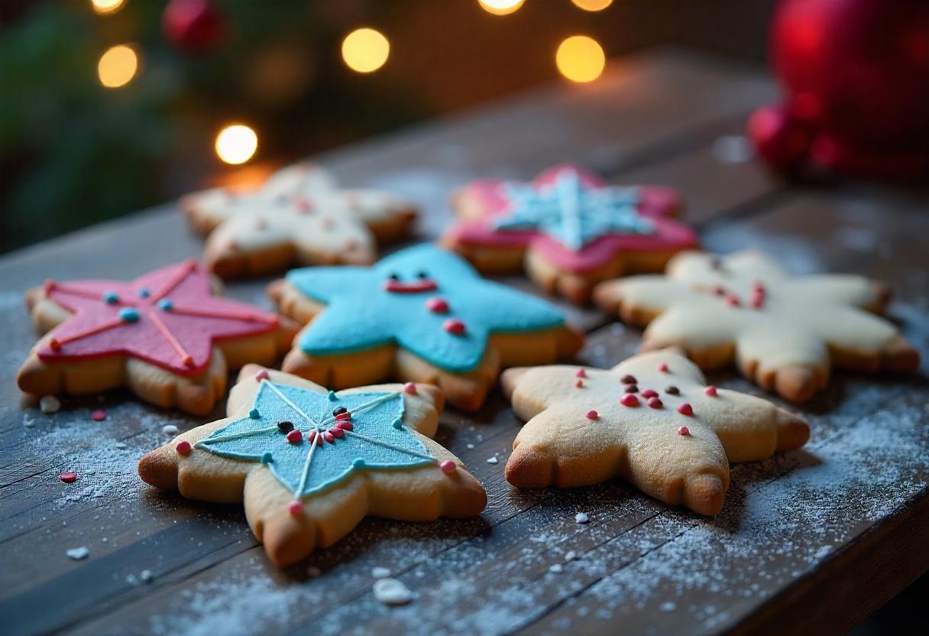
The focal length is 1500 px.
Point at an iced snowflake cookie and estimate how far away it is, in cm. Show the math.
Location: (319, 459)
Edges: (144, 456), (461, 465)
Span in pixels = sqrt((461 - 144)**2 + (465 - 456)**2) = 317 px
Real span ~ 7.9 cm
Depth = focal length * real span / span in pixels = 1500 * 7.9 / 317 = 37.4 cm
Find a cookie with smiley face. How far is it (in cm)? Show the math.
Location: (417, 326)
Edges: (283, 312), (581, 336)
Span in pixels = sqrt((581 - 283)**2 + (336 - 312)**2) = 299 px
Real span ~ 8.6 cm
Depth = focal length * real span / span in pixels = 1500 * 8.6 / 299 = 43.1 cm
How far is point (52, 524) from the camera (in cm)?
37.0
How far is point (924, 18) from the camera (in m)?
0.52
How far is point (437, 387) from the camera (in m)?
0.41
